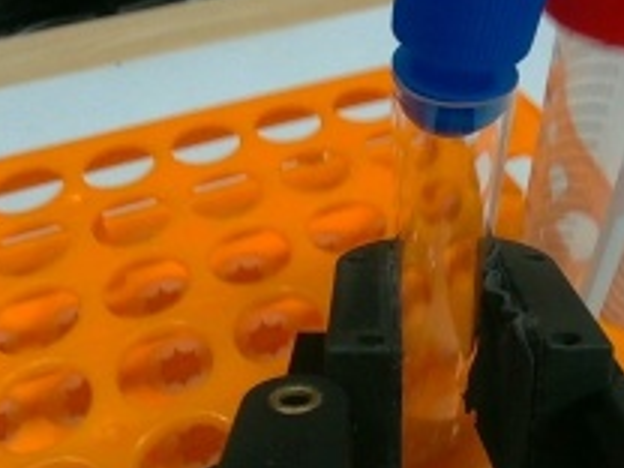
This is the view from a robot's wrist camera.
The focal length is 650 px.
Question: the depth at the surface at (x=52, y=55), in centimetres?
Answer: About 36.2 centimetres from the camera.

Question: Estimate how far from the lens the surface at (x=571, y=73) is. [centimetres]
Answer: I'd estimate 7.6 centimetres.

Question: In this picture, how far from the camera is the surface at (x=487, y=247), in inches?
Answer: About 3.2 inches.

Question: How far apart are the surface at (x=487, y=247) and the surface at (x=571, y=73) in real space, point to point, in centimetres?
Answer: 2.3 centimetres

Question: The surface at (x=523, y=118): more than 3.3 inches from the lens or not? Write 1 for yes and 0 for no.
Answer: 1

